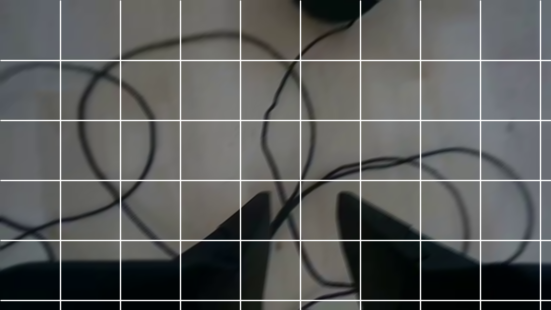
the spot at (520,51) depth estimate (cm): 19
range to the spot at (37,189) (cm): 18
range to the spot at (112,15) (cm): 19
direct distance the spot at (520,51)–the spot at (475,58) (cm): 3
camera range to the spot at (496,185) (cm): 19
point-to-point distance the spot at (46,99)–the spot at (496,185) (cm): 30
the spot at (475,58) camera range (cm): 19
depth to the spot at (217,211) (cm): 18
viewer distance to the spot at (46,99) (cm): 18
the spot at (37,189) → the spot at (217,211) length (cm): 12
